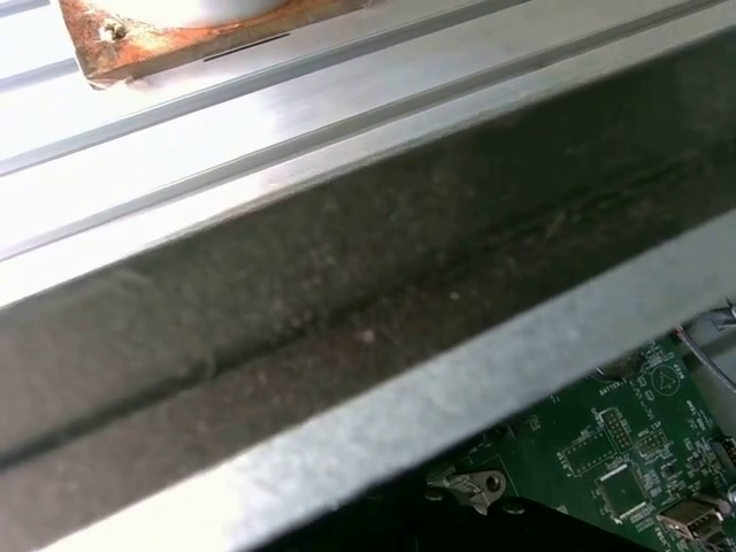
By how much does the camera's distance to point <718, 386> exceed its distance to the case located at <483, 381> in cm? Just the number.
17.2

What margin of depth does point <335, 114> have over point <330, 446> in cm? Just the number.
19.3

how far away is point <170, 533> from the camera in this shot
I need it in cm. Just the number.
2.5

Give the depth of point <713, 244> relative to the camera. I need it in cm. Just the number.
3.2

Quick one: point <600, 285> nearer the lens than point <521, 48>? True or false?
True.

